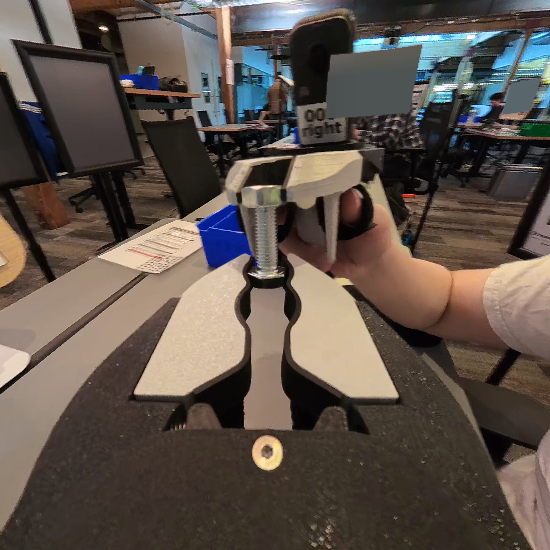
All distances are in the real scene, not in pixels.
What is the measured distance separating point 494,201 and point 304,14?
465.0 centimetres

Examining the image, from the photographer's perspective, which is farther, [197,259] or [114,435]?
[197,259]

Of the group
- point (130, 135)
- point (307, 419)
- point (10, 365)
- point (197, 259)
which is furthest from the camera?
point (130, 135)

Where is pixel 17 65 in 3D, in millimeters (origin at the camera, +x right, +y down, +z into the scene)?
(-3631, -2964, 3517)

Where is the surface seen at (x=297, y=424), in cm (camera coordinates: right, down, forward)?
(2.6, 17.4, 30.0)

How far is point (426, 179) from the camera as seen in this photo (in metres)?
2.12

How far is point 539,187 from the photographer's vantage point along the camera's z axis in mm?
578

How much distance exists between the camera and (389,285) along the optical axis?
1.090 ft

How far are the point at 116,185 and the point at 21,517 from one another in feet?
9.10

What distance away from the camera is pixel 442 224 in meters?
2.71

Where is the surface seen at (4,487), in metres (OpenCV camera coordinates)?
(-0.261, 0.205, 0.244)

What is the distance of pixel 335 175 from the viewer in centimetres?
11.0

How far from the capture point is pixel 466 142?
4417 mm

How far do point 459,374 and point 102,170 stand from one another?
5.410 ft

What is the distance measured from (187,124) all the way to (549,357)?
154.9 cm

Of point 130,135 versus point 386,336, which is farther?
point 130,135

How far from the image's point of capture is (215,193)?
1481 mm

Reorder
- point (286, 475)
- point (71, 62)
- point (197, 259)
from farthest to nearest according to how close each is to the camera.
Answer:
point (71, 62) → point (197, 259) → point (286, 475)

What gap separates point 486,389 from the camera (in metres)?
0.46

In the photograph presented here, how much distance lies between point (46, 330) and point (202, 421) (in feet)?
1.68

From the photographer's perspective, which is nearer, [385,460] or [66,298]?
[385,460]

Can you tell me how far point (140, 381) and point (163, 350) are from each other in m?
0.01

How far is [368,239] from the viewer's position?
0.701ft
